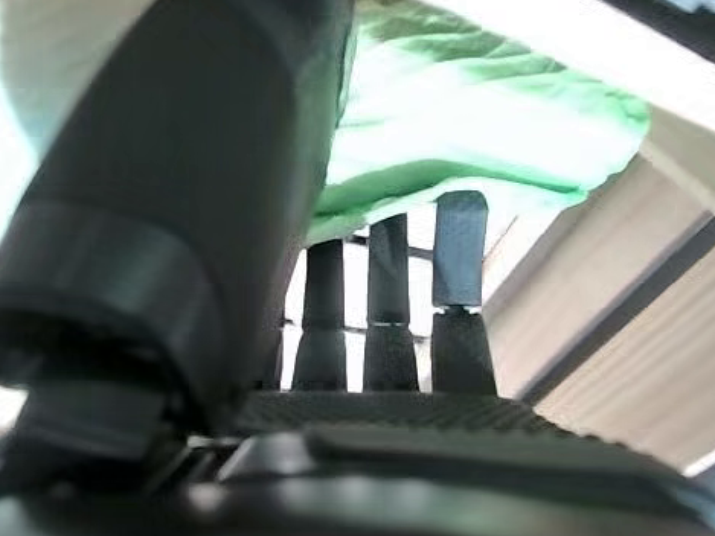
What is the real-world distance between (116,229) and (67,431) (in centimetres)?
2.2

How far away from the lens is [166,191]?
0.054 metres

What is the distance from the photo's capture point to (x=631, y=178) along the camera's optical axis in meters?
0.231

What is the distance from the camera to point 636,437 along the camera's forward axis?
0.223 m

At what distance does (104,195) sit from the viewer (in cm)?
5.1

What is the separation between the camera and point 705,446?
0.649 feet

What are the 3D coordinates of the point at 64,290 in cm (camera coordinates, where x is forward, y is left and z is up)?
(4.7, 3.0, -0.2)

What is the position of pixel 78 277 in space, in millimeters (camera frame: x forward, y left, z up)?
(48, 29, -1)

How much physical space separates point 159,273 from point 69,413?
1.7 centimetres

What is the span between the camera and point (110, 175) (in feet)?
0.172

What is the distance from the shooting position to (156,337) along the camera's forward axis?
50mm

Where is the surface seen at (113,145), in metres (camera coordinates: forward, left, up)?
(0.054, 0.029, 0.014)

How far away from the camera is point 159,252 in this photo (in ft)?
0.170

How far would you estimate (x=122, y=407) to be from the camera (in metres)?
0.051
